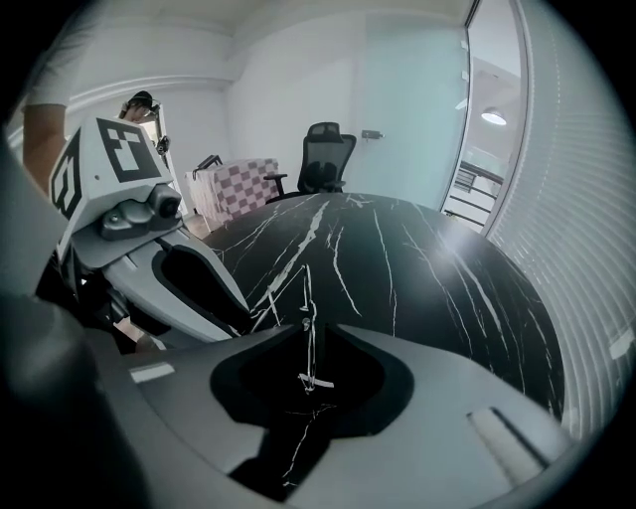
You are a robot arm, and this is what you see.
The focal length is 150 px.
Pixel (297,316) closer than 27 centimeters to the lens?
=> Yep
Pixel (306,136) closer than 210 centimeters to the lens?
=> Yep
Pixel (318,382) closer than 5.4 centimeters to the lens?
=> Nope
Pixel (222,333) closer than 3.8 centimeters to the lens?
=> Nope
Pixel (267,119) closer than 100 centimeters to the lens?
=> Nope
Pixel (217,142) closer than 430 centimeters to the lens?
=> Yep
